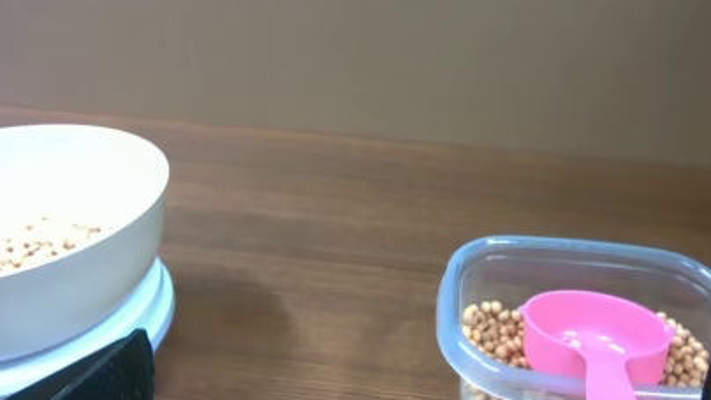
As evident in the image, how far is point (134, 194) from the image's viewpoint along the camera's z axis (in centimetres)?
38.3

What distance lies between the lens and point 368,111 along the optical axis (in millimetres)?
628

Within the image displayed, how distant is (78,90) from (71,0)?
10.1 cm

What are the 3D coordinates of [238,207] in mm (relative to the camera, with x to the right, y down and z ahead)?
(-98, 5, 506)

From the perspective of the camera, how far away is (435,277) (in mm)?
422

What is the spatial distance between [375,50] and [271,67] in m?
0.12

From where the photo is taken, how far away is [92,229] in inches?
15.06

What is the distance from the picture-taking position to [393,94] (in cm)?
61.4

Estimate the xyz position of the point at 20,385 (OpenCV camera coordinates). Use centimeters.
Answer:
(-15.6, 8.6, 29.7)

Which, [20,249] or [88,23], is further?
[88,23]

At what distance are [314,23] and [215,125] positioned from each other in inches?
6.48

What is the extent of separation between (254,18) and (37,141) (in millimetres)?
279

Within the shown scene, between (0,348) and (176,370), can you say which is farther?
(176,370)

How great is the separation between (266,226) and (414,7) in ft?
0.87

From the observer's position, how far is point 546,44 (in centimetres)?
55.7

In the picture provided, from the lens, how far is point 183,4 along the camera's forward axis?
605mm

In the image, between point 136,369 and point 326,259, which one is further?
point 326,259

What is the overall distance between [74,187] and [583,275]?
1.069 feet

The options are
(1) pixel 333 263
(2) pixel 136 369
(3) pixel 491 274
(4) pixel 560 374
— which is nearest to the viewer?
(2) pixel 136 369

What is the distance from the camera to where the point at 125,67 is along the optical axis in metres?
0.65

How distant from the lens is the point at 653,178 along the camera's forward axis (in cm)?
56.2

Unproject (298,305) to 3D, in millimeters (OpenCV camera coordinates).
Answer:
(-37, 70, 396)

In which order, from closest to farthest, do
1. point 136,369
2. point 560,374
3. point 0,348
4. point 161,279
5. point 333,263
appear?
point 136,369
point 560,374
point 0,348
point 161,279
point 333,263
